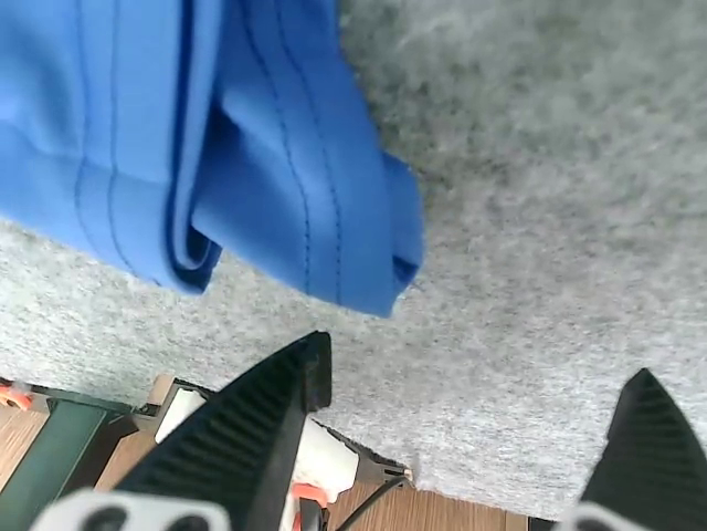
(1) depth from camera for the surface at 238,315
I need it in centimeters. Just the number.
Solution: 18.3
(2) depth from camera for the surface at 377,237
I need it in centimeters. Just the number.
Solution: 9.9
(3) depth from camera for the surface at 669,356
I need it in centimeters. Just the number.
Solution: 14.6
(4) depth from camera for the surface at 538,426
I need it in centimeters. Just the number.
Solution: 19.5
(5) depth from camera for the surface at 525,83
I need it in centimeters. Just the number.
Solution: 9.5
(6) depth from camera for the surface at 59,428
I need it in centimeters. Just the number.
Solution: 28.9
